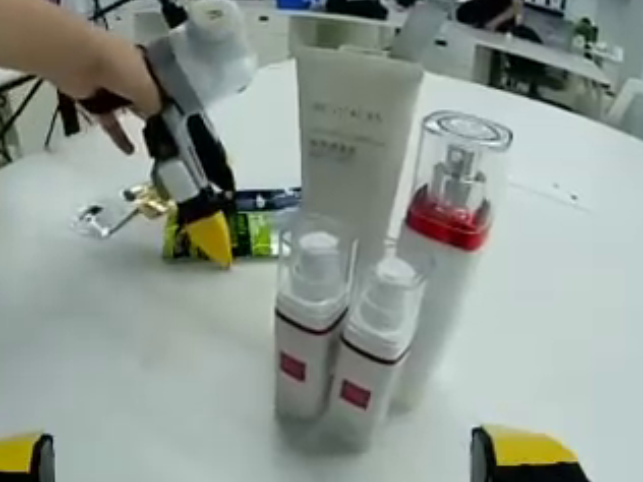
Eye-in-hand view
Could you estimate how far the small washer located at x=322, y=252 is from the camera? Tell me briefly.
I don't see a small washer.

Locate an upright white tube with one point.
x=355, y=145

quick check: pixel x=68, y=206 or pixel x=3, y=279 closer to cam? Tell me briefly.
Closer: pixel x=3, y=279

